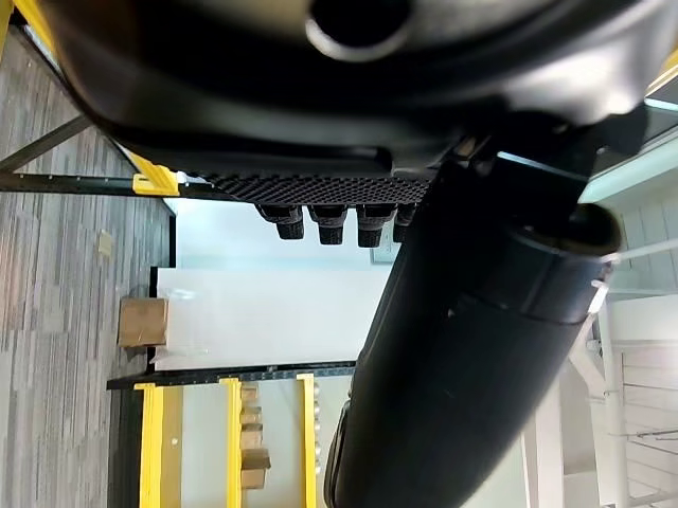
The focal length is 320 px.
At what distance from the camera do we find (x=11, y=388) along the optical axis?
3.061 ft

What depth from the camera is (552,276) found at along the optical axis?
0.055 m

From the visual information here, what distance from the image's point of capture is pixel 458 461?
7.2 centimetres

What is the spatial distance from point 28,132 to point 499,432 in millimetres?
1527

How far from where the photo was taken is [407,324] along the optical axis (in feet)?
0.221

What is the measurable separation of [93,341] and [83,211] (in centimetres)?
55.1

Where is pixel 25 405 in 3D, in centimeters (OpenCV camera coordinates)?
(-105.4, 43.5, 98.7)

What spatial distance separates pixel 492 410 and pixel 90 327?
5.666 feet

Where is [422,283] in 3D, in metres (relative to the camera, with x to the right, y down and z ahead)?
(0.013, 0.003, 0.065)

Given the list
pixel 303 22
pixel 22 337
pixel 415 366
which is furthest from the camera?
pixel 22 337

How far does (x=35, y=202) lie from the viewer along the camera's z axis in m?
1.041

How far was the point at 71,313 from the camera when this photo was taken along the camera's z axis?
1224 millimetres

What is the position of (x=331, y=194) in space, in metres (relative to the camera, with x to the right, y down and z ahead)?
(-0.007, -0.020, 0.084)

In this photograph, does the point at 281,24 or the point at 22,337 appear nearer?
the point at 281,24

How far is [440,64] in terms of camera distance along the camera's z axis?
0.047m

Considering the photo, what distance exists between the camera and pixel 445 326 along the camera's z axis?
0.063 meters

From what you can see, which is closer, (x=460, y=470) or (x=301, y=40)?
(x=301, y=40)

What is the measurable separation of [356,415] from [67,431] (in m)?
1.639

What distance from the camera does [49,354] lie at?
1.101 meters

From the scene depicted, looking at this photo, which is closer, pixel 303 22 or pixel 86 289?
pixel 303 22

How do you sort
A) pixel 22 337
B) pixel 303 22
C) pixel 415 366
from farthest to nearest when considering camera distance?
pixel 22 337 > pixel 415 366 > pixel 303 22

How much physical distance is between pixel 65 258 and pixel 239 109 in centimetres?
156.6
